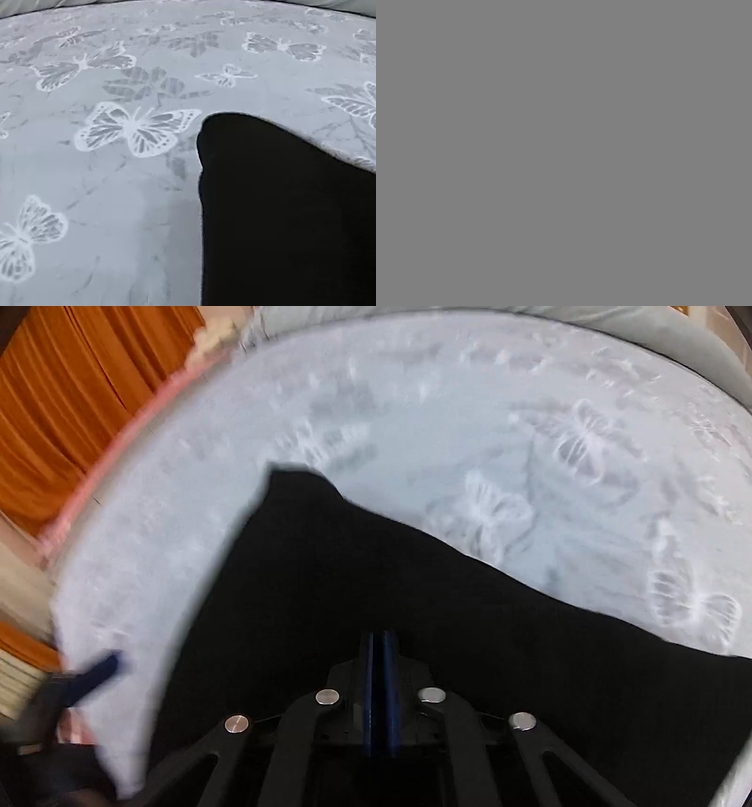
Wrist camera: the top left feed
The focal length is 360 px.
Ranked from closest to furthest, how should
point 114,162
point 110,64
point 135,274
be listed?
point 135,274 < point 114,162 < point 110,64

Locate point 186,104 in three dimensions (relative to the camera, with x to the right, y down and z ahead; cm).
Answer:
(-0.1, -5.1, 37.1)

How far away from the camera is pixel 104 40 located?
586mm

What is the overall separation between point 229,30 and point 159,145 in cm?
36.7

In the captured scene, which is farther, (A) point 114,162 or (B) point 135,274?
(A) point 114,162

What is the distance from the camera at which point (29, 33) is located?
2.362 feet

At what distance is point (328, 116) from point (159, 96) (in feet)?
0.585

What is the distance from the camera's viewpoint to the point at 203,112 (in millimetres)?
356

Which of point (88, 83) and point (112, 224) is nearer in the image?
point (112, 224)

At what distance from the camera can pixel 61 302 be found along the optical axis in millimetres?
188

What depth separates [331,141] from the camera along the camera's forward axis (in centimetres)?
31.0

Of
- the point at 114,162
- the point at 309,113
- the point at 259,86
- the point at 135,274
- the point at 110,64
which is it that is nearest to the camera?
the point at 135,274

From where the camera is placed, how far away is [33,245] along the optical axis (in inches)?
8.85

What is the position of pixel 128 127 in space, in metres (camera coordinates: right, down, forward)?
(-0.057, -0.026, 0.339)

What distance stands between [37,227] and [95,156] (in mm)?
85

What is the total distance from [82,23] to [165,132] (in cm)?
52.1

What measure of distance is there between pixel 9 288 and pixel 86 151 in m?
0.144

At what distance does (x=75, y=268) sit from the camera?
8.20 inches

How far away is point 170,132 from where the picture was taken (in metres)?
0.327

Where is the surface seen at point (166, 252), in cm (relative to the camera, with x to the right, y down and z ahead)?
(-1.4, 6.1, 21.6)

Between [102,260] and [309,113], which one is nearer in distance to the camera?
[102,260]

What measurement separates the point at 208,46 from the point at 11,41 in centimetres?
44.2

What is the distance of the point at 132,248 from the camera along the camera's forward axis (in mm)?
220
